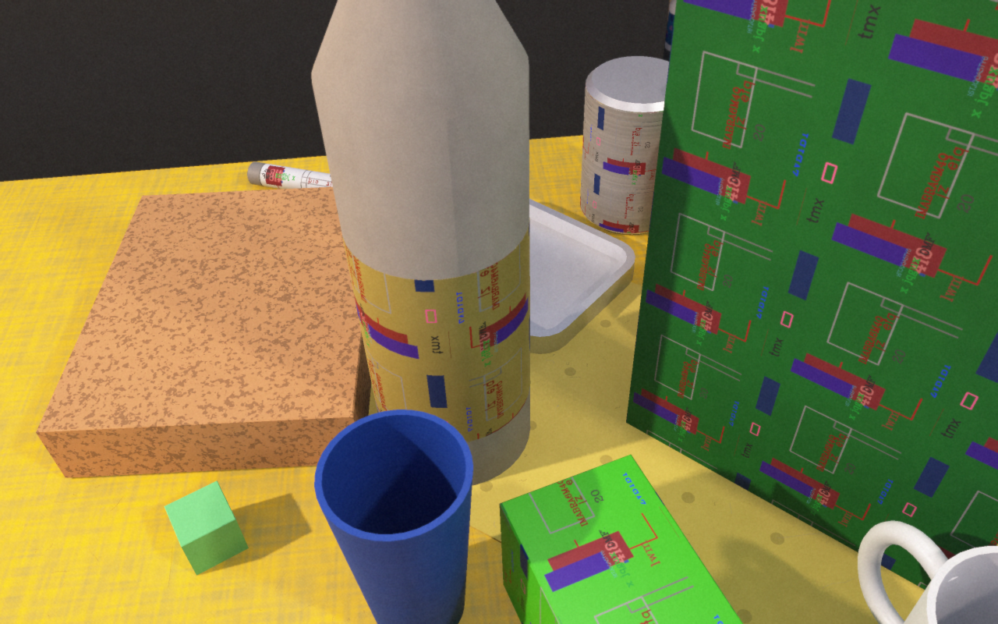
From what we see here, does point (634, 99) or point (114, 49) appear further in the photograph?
point (114, 49)

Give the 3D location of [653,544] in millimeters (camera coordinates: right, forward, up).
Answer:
(66, 360, -99)

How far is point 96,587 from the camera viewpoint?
43.6cm

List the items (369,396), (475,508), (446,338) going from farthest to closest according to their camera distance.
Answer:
(369,396), (475,508), (446,338)

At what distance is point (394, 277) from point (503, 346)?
7.2 centimetres

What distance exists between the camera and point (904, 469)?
38.3 cm

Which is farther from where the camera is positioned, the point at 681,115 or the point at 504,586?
the point at 504,586

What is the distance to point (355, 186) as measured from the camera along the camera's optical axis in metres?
0.342

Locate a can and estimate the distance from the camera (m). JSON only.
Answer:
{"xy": [622, 142], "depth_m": 0.574}

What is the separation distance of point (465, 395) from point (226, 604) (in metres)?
0.161

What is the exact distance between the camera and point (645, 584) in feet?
1.138

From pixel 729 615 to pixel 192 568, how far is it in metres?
0.267

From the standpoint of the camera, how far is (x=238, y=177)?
0.701 meters

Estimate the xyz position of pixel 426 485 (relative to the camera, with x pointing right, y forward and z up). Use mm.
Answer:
(-34, 396, -81)

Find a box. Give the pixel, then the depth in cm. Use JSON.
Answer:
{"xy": [215, 341], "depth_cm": 49.9}

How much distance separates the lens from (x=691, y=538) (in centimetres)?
44.5

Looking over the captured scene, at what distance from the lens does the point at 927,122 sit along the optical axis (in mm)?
289

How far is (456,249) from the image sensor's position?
1.164 ft

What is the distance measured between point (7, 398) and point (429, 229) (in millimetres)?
348
